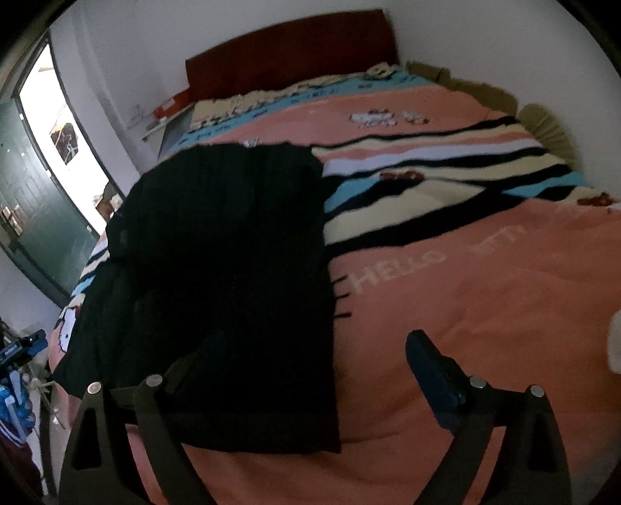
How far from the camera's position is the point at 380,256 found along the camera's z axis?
24.6 centimetres

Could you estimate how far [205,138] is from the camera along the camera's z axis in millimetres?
999

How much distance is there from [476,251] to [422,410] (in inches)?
7.19

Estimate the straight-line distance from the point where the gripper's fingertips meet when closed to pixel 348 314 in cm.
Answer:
8.5

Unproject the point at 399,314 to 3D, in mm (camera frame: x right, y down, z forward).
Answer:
(73, 43, 198)

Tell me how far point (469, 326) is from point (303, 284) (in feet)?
0.530

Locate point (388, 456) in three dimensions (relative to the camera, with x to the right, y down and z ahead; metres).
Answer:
(0.056, 0.147, 0.134)

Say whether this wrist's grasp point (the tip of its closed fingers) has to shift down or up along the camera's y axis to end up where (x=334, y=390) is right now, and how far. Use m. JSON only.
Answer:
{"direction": "down", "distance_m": 0.064}

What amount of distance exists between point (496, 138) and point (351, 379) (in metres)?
0.594

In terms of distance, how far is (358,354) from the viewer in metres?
0.187

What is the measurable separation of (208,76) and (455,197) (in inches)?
70.83

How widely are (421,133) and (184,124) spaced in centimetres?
163.0

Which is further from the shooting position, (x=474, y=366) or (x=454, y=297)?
(x=454, y=297)

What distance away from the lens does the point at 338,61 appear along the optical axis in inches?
44.93

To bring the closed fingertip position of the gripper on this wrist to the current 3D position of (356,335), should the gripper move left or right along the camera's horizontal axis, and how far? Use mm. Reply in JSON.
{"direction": "right", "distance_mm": 33}

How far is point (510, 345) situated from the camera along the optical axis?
0.154m

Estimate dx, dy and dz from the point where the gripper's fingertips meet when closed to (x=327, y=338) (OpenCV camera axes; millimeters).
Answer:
(9, 26, 69)

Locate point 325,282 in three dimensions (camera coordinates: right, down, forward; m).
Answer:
(0.009, 0.016, 0.234)

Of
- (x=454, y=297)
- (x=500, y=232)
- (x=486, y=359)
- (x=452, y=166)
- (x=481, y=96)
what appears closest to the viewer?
(x=486, y=359)

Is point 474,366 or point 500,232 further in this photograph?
point 500,232

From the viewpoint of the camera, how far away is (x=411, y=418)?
0.150 m

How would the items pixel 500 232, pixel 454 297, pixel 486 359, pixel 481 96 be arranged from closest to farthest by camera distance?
pixel 486 359, pixel 454 297, pixel 500 232, pixel 481 96

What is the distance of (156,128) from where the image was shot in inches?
43.39

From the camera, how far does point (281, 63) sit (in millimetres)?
1144

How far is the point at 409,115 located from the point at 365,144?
26.4 cm

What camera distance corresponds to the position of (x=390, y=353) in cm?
18.2

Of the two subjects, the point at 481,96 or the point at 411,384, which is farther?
the point at 481,96
